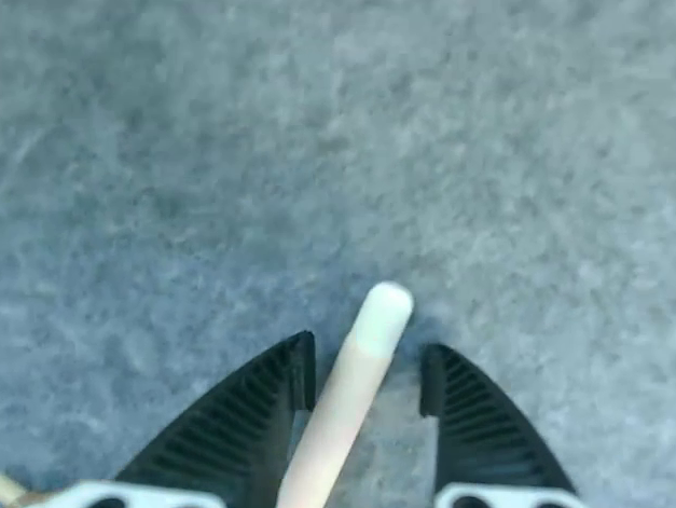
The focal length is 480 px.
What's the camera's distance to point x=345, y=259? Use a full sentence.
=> Measured from the camera, point x=345, y=259 is 14.9 cm away.
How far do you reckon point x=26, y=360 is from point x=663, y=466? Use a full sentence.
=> Measured in 3D, the distance from point x=26, y=360 to point x=663, y=466 is 20.4 cm.
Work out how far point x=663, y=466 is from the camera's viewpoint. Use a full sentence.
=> The distance between the lens and point x=663, y=466 is 14.3 cm.
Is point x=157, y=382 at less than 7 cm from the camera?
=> no
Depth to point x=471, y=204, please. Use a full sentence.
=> Looking through the camera, point x=471, y=204 is about 14.3 cm away.
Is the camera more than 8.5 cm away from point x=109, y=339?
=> yes
